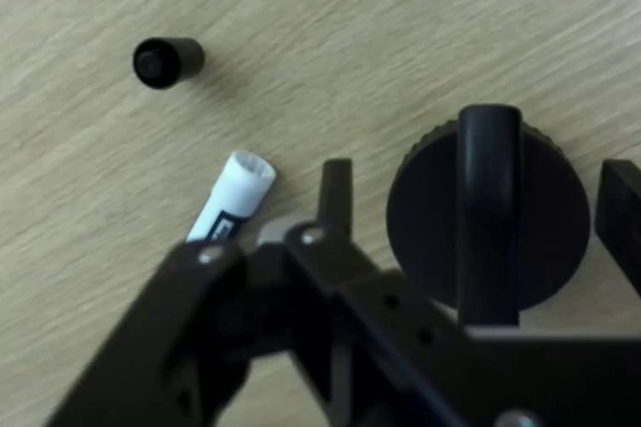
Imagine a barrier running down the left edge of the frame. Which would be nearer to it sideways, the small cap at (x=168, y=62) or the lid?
the small cap
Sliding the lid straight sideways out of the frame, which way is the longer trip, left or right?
left
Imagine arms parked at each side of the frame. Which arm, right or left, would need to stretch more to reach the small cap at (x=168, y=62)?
right
